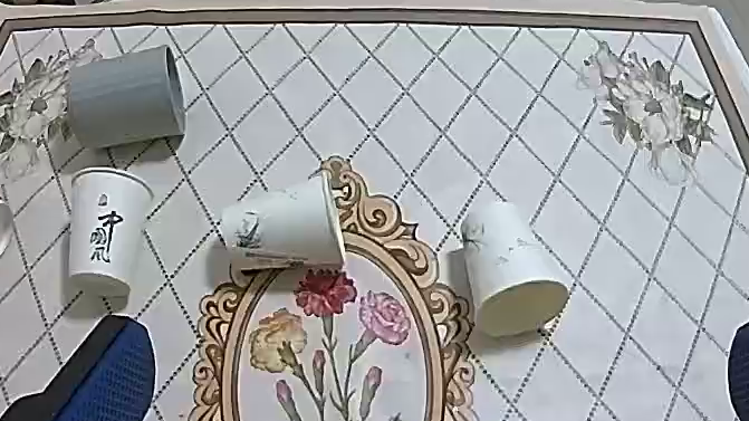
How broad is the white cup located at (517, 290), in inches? 2.4in.
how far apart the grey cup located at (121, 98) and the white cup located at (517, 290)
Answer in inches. 14.8in.
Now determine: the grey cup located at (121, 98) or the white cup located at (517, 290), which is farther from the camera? The grey cup.
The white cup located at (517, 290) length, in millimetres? 105mm.
